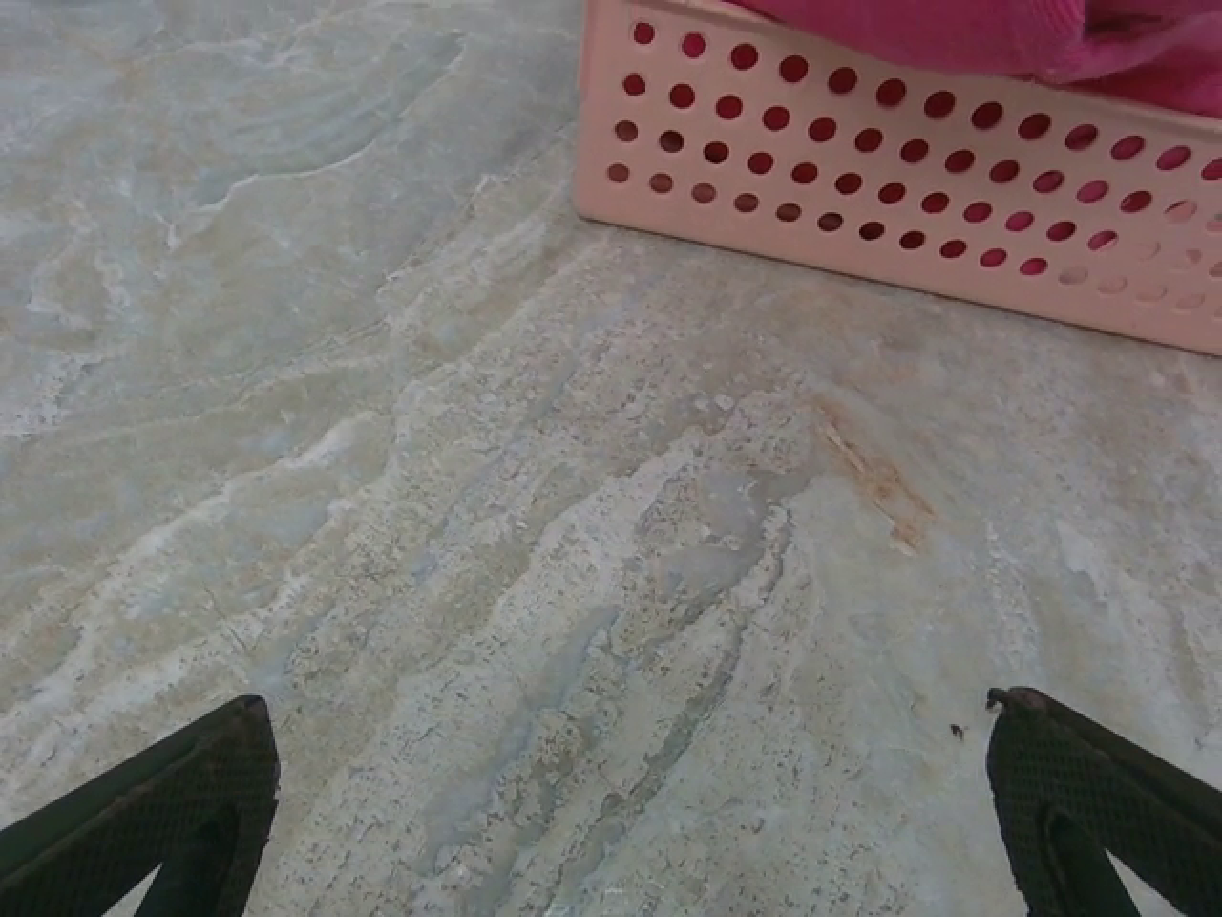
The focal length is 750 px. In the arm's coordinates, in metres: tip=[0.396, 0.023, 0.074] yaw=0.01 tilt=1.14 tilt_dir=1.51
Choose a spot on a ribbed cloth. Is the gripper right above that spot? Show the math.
Ribbed cloth: pixel (1152, 52)
Spot straight below the gripper: (576, 850)
Gap right in the image: about 0.141 m
Gap up in the image: about 0.183 m
Image right, in the arm's axes = (cos(yaw), sin(yaw)) = (cos(0.01), sin(0.01)) = (1.000, 0.010)
Image up, in the arm's axes = (-sin(yaw), cos(yaw)) = (-0.010, 1.000)
Move = gap right * image right + gap up * image up = 0.141 * (1.000, 0.010) + 0.183 * (-0.010, 1.000) = (0.139, 0.184) m
Target = tip + move = (0.396, 0.023) + (0.139, 0.184) = (0.535, 0.207) m
Length of the move = sqrt(0.139^2 + 0.184^2) = 0.231 m
Lined up (within 0.02 m)? 0.231 >= 0.02, so no
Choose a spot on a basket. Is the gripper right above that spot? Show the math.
Basket: pixel (739, 132)
Spot straight below the gripper: (576, 850)
Gap right in the image: about 0.040 m
Gap up in the image: about 0.202 m
Image right, in the arm's axes = (cos(yaw), sin(yaw)) = (cos(0.01), sin(0.01)) = (1.000, 0.010)
Image up, in the arm's axes = (-sin(yaw), cos(yaw)) = (-0.010, 1.000)
Move = gap right * image right + gap up * image up = 0.040 * (1.000, 0.010) + 0.202 * (-0.010, 1.000) = (0.038, 0.202) m
Target = tip + move = (0.396, 0.023) + (0.038, 0.202) = (0.434, 0.225) m
Length of the move = sqrt(0.038^2 + 0.202^2) = 0.206 m
Lined up (within 0.02 m)? 0.206 >= 0.02, so no
